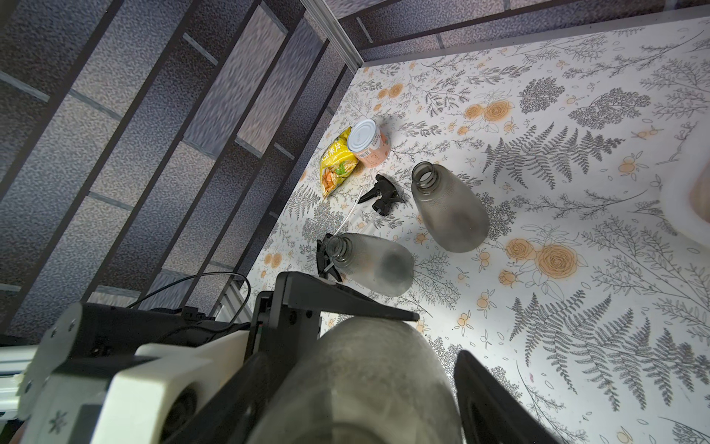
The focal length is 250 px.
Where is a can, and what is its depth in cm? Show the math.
Location: (368, 144)
Opposite edges: (352, 127), (385, 159)
Apparent span = sqrt((385 - 352)**2 + (159 - 127)**2) = 46 px
Physical span ~ 9.6 cm
Depth = focal length * physical span / apparent span = 250 * 9.6 / 46 = 52.2 cm
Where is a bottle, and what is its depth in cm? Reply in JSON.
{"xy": [452, 210], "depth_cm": 29.6}
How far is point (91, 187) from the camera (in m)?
0.485
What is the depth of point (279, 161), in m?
0.726
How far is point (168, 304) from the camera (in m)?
0.641
